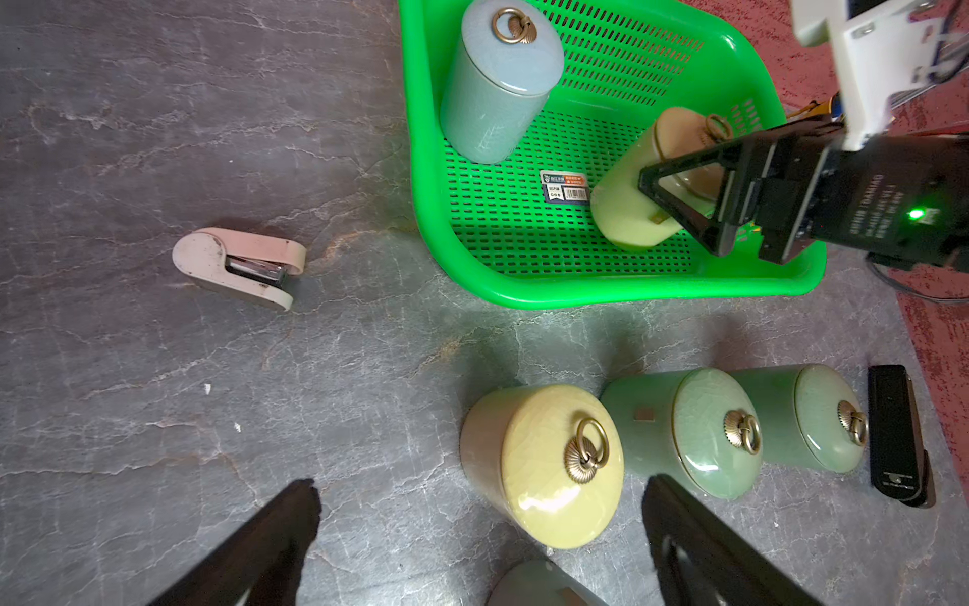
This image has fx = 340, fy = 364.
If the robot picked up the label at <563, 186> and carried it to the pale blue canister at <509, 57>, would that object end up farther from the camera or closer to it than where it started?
Closer.
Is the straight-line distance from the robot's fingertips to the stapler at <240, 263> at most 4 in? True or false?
False.
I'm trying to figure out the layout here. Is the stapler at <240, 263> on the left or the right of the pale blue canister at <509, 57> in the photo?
Left.
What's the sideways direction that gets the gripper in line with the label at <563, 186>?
Right.
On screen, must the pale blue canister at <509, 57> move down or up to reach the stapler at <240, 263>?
Down.
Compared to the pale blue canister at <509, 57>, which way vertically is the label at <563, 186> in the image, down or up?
Down.
